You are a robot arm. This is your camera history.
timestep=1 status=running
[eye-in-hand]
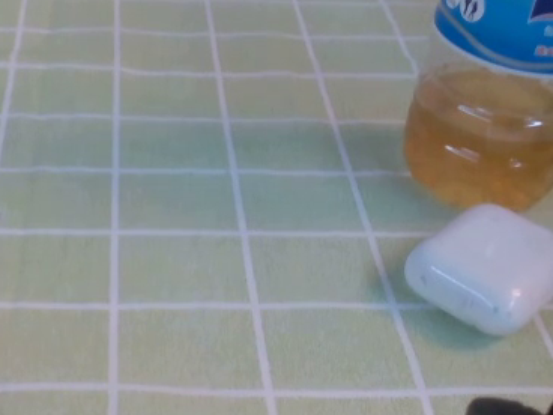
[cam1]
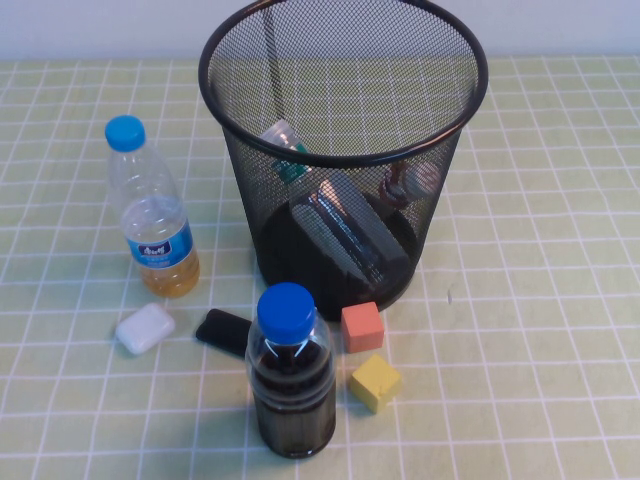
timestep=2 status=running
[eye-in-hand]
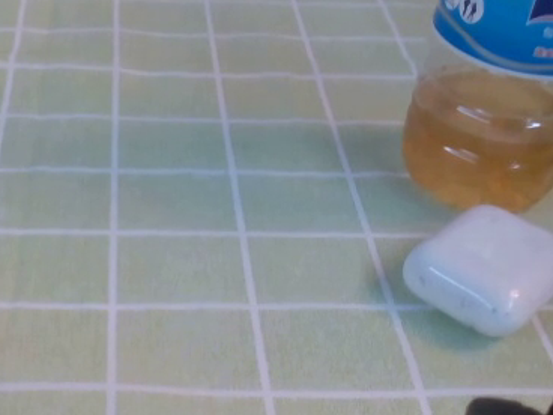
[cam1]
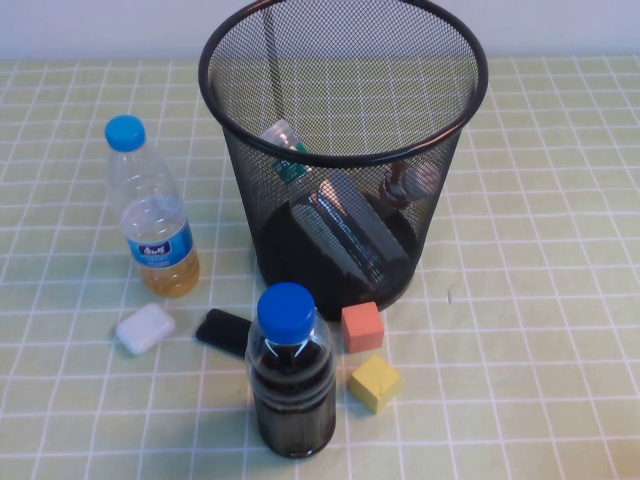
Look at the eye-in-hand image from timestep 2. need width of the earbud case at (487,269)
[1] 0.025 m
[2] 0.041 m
[2] 0.041 m

